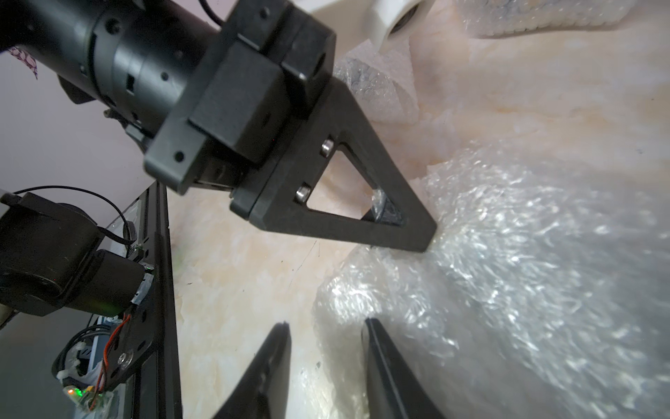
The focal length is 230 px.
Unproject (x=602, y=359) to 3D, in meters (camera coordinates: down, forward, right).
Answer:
(0.043, 0.069, 0.081)

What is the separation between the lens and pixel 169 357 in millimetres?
240

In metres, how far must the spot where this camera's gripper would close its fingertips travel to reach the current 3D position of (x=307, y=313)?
0.11

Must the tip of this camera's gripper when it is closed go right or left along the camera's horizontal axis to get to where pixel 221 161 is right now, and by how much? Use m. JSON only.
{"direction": "left", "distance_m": 0.037}

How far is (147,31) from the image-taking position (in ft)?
0.30

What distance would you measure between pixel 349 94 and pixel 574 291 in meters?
0.10

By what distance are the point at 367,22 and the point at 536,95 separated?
0.18 meters

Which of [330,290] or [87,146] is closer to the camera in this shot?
[330,290]

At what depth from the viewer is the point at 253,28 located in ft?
0.23

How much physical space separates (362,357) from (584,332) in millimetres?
73

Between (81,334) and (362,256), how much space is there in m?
0.40

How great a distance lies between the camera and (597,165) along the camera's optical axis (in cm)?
15.3

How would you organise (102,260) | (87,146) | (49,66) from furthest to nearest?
(87,146)
(102,260)
(49,66)

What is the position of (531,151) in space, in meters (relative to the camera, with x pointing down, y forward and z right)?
(-0.036, 0.178, 0.156)

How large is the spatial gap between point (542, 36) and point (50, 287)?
0.53 meters

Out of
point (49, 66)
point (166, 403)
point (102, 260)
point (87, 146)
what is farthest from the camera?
point (87, 146)

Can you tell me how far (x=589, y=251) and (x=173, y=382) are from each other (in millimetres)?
310

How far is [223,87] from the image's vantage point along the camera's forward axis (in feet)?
0.23

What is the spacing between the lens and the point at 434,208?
11.4 cm

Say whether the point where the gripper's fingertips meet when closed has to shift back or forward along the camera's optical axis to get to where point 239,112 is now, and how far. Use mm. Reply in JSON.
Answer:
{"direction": "back", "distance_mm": 26}

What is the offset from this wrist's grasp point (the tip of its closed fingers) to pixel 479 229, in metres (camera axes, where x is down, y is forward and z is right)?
(-0.040, 0.003, 0.063)

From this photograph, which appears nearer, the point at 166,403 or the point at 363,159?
the point at 363,159

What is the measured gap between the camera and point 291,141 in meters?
0.09

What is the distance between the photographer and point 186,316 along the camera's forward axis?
0.26m

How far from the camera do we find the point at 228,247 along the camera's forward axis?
297 millimetres

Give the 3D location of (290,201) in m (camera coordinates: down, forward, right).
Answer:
(-0.001, 0.096, -0.015)

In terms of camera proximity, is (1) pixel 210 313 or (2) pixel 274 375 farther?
(1) pixel 210 313
